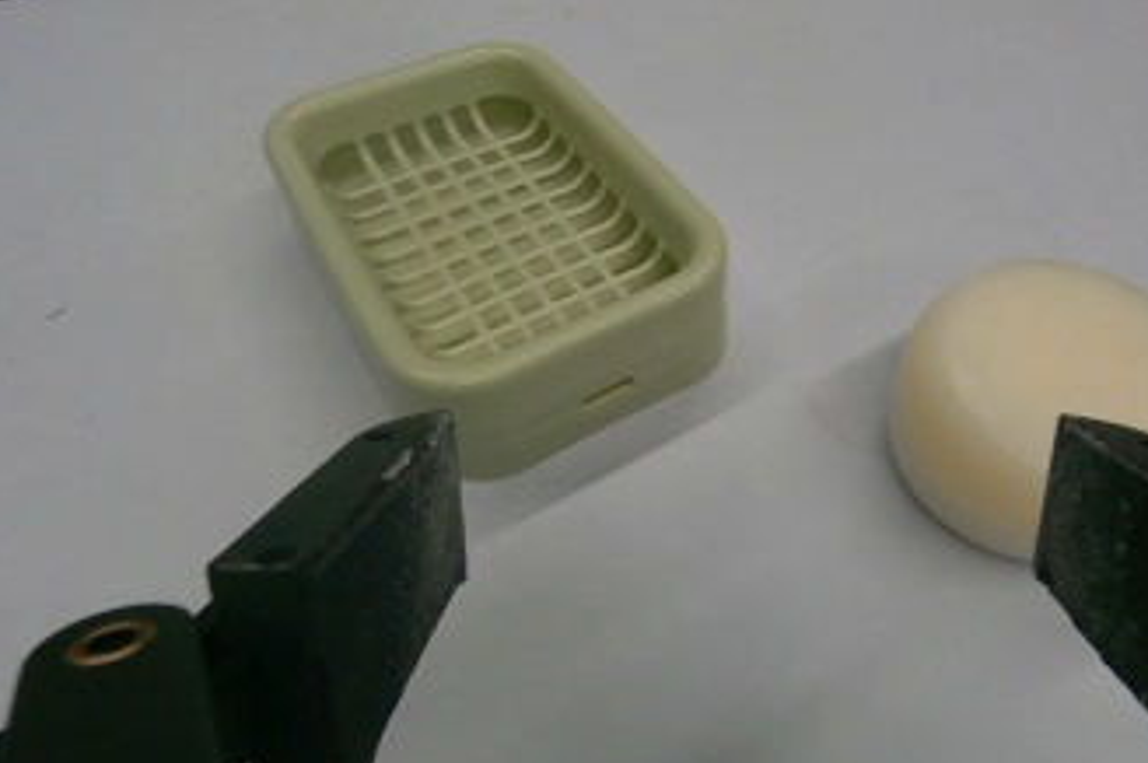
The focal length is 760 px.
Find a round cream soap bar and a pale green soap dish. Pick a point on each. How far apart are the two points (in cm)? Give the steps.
Round cream soap bar: at (1044, 341), depth ≈ 15.8 cm
Pale green soap dish: at (519, 246), depth ≈ 20.4 cm
Difference in the image plane ≈ 12.3 cm
Depth difference = 20.4 - 15.8 = 4.6 cm
Distance = sqrt(difference in the image plane^2 + depth difference^2) = sqrt(12.3^2 + 4.6^2) = 13.1 cm
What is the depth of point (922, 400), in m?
0.16
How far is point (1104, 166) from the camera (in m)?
0.26
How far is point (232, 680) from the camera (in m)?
0.06
